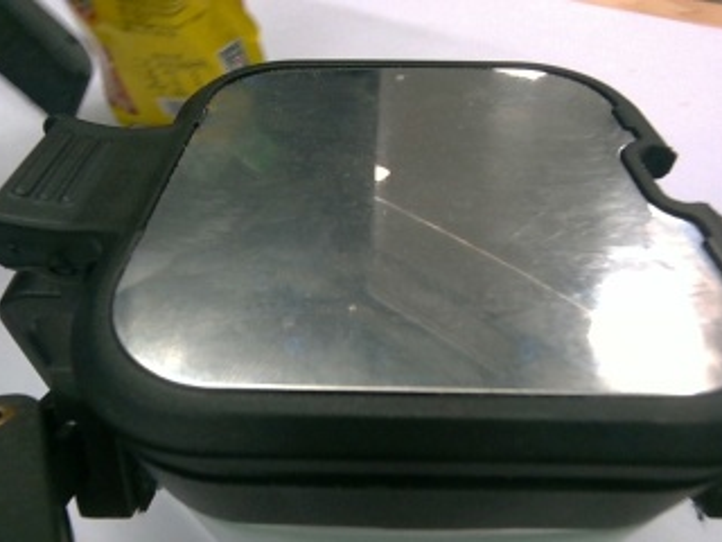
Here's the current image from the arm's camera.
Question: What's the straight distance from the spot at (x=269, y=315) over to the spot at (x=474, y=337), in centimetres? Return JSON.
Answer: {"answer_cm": 2.8}

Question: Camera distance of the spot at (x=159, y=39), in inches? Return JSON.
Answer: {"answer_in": 8.7}

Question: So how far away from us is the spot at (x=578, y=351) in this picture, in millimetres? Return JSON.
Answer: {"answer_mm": 65}

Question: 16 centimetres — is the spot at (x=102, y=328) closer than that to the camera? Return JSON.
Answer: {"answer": true}

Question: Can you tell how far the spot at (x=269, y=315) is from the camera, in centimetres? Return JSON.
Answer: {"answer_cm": 6.8}

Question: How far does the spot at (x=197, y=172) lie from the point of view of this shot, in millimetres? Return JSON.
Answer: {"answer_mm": 89}

